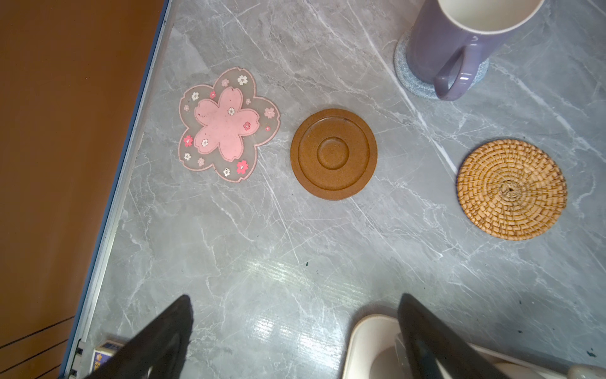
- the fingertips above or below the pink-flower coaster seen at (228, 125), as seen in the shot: below
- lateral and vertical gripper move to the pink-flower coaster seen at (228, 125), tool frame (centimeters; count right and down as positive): [-9.2, -2.4]
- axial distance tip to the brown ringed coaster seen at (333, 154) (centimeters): 19.9
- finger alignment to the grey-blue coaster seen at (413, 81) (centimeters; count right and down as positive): [15.4, -7.7]
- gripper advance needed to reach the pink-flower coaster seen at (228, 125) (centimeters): 24.5
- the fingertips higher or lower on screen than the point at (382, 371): higher
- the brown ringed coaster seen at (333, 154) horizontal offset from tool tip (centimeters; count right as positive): 5.2
